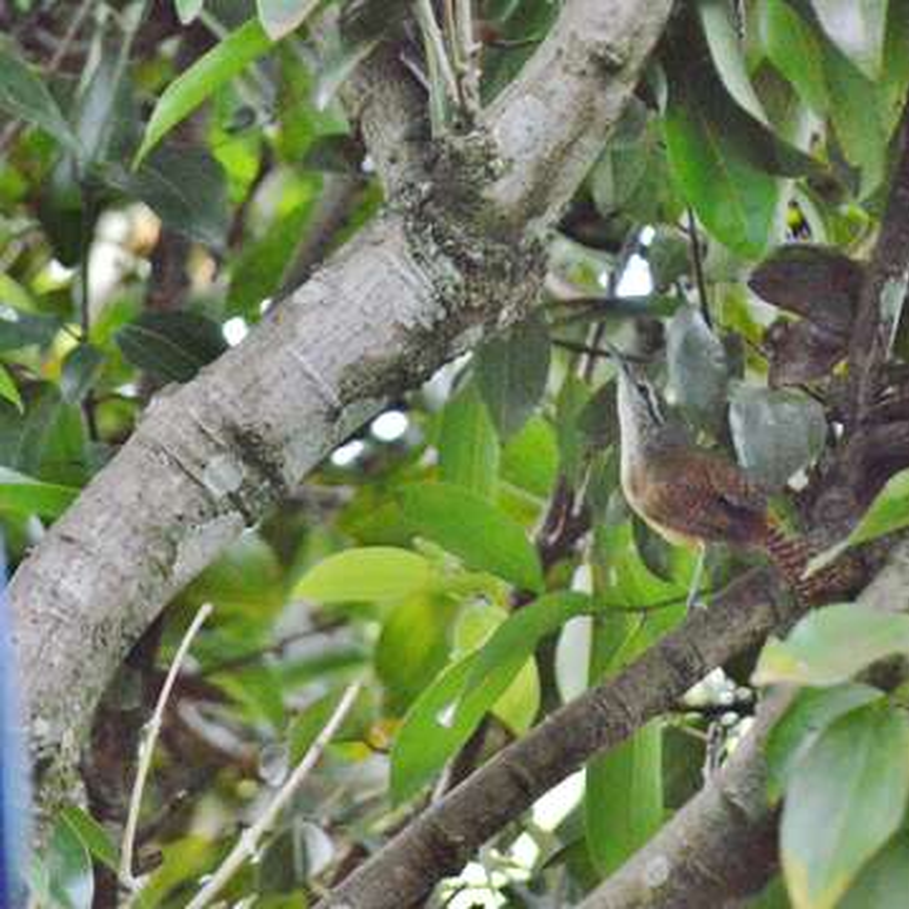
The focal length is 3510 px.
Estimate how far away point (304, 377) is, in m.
1.488
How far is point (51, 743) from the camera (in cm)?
143.9
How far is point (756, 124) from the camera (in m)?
1.616
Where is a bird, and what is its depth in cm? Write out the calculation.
Location: (698, 488)
Opposite edges: (609, 352), (811, 599)
Apparent span = sqrt((811 - 609)^2 + (599 - 352)^2) = 319 px
Physical span: about 14.5 cm
Depth = focal length * physical span / apparent span = 3510 * 14.5 / 319 = 159.5 cm
